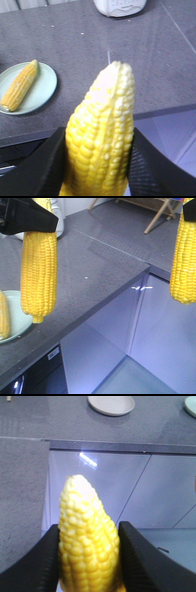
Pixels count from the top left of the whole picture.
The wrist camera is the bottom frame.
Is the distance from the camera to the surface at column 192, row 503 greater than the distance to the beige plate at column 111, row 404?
yes

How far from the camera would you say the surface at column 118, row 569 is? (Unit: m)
0.103 m

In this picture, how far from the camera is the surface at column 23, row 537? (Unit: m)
0.476 m

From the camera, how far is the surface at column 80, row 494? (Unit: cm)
10.0 cm

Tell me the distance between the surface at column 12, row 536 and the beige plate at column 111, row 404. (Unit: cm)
71.7 cm

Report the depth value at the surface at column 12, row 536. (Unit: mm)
473 mm

